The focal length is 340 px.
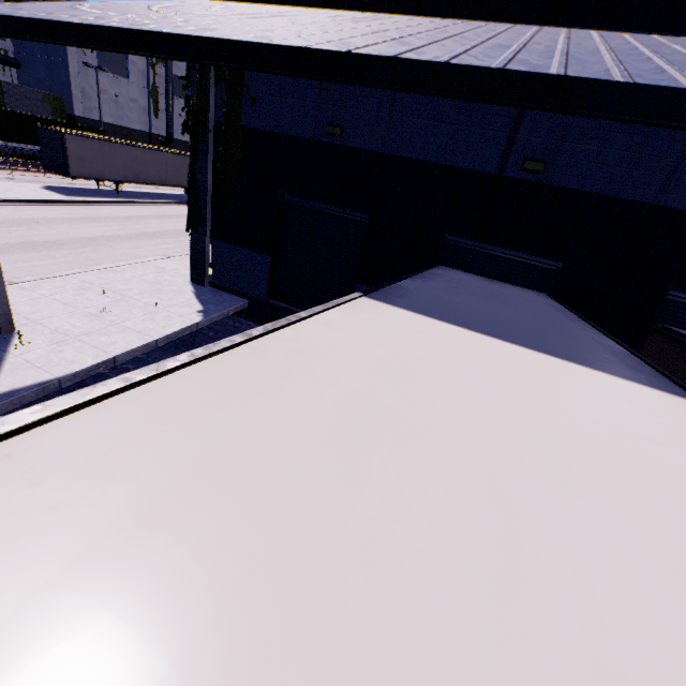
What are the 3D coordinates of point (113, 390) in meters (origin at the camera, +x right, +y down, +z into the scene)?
(-0.66, 0.14, 0.98)

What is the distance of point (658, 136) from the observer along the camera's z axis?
6852mm

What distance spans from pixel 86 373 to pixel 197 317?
3.45 metres

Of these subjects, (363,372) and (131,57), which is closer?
(363,372)

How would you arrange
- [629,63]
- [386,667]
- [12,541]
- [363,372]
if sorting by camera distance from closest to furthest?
[386,667] → [12,541] → [363,372] → [629,63]

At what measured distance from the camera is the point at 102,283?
429 inches

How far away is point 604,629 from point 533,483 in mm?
421

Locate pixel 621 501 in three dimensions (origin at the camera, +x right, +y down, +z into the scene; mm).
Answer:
(893, 507, 1101)

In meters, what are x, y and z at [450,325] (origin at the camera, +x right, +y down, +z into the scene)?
(0.90, -0.15, 2.85)

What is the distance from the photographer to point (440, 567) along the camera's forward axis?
73 centimetres

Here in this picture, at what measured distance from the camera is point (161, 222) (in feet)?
71.7

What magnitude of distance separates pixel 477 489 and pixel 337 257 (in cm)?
1001

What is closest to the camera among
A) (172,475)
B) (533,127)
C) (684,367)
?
(172,475)

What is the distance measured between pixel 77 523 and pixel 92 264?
615 inches

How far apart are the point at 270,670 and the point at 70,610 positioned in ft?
1.03

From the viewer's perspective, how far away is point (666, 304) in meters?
7.85

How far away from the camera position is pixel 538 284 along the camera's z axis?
8688 mm

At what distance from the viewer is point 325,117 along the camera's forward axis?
9.11 meters

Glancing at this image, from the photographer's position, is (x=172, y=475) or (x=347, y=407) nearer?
(x=172, y=475)

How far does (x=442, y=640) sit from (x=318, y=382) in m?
0.90

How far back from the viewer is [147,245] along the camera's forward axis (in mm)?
16547

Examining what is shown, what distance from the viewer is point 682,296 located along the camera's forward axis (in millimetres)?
7727

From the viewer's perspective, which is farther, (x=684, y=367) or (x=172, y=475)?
(x=684, y=367)
